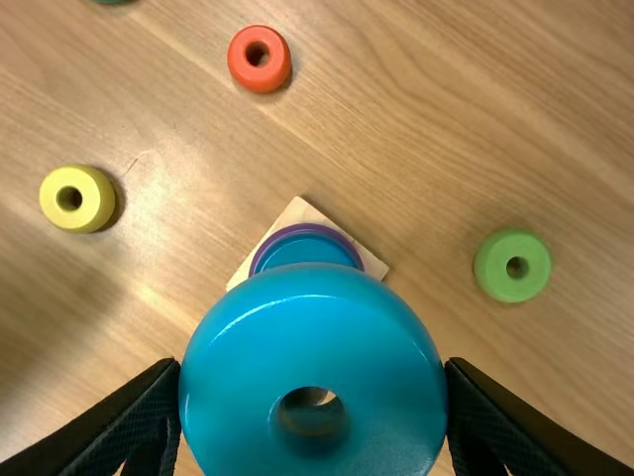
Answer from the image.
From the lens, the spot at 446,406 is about 3.4 inches away.
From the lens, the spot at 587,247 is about 11.5 inches away.
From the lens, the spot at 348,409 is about 3.4 inches away.
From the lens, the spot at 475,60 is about 11.0 inches away.
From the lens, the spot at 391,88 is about 11.0 inches away.
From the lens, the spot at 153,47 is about 10.8 inches away.
